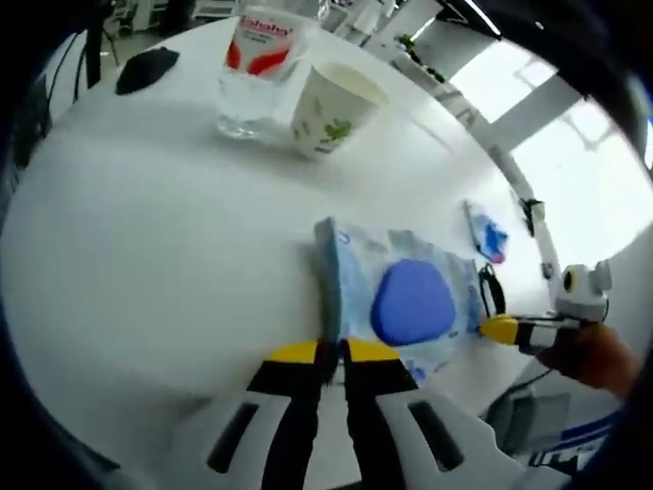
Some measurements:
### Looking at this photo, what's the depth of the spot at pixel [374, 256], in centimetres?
17.6

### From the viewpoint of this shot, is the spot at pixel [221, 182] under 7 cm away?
nope

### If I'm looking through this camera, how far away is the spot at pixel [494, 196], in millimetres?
583

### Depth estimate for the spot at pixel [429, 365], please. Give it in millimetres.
163

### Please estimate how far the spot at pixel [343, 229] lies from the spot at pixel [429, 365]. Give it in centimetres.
14.8

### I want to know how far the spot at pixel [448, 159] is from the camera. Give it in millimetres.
417

